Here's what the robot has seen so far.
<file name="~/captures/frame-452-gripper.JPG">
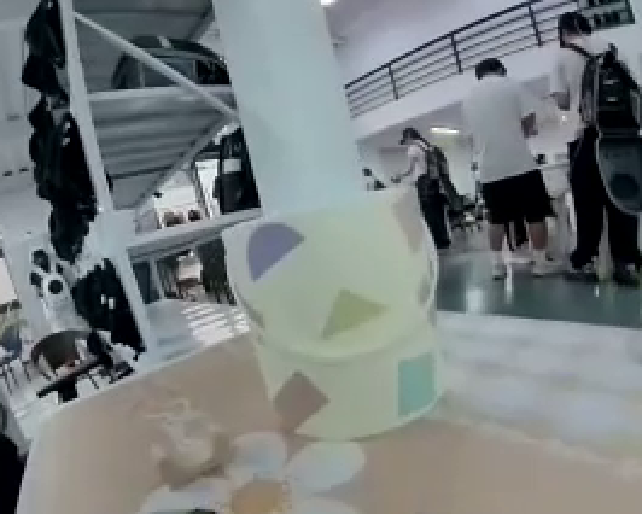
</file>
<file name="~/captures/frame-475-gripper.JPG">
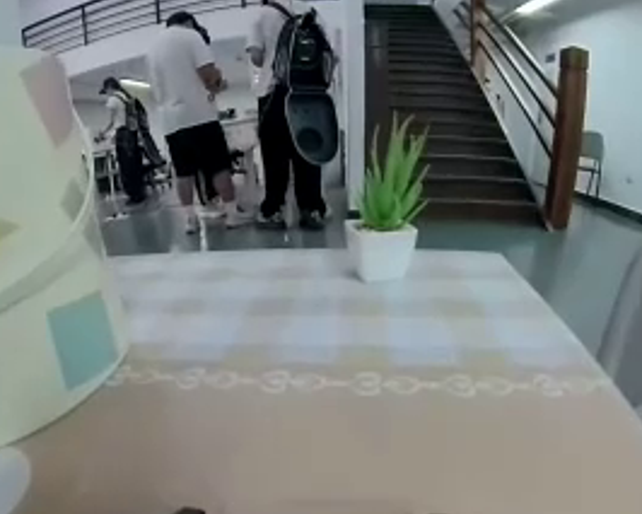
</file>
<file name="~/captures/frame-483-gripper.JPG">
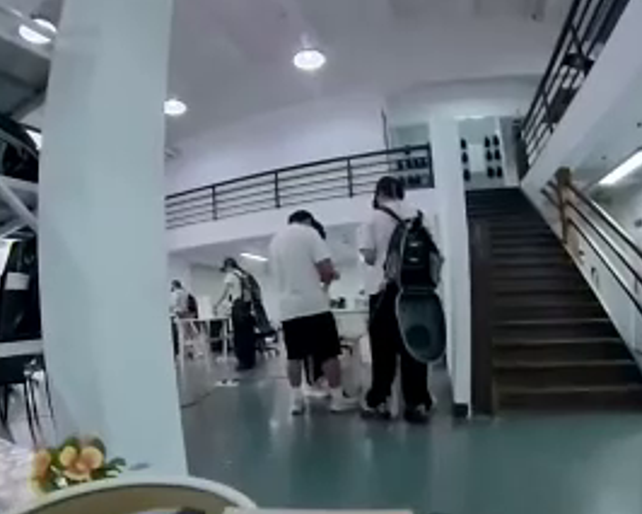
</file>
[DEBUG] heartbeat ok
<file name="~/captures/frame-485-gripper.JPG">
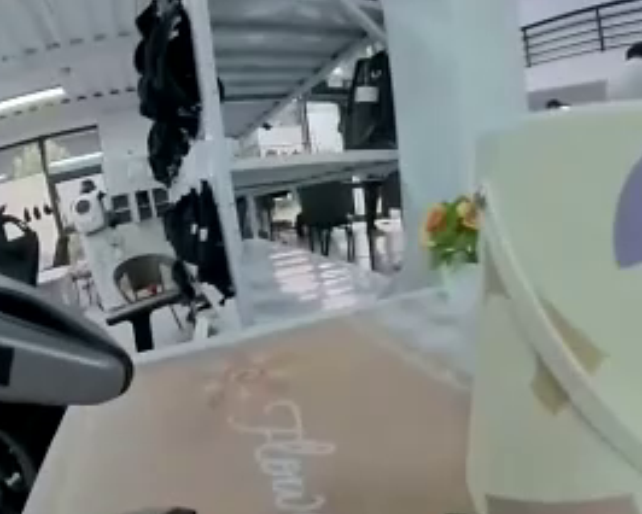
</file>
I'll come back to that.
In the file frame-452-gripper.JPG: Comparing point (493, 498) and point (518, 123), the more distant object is point (518, 123).
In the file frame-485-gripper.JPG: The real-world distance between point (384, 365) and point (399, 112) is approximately 74.3 cm.
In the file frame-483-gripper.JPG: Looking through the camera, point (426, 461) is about 162.7 cm away.
